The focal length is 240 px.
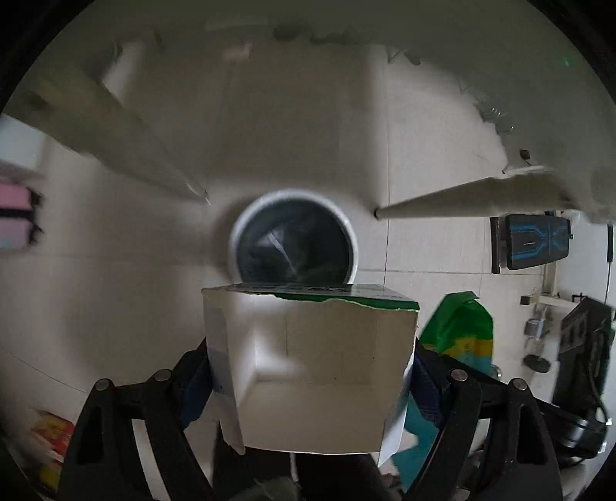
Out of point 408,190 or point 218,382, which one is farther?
point 408,190

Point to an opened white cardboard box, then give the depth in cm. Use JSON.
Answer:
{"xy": [308, 366], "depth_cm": 12.5}

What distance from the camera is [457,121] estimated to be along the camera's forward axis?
83.0 centimetres

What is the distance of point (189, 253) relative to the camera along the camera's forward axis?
2.101ft

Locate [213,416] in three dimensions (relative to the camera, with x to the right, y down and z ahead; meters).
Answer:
(-0.336, 0.536, 0.651)

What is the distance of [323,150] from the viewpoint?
0.70 m

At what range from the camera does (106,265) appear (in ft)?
1.86

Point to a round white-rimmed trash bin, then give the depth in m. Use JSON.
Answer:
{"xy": [295, 235], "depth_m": 0.629}

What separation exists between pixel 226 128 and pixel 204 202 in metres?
0.25

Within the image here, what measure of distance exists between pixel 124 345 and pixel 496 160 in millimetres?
1897

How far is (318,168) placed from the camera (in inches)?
27.84

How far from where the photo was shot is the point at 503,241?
0.86m

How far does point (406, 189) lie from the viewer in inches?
30.85

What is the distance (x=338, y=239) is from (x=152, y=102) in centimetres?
80.3

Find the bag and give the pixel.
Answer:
[462, 335]

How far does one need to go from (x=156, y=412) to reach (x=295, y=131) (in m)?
0.78

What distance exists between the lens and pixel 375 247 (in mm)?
776

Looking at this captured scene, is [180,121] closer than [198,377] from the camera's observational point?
No

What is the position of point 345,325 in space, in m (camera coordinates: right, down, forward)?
(0.019, 0.034, 0.122)

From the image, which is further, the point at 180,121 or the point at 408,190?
the point at 408,190
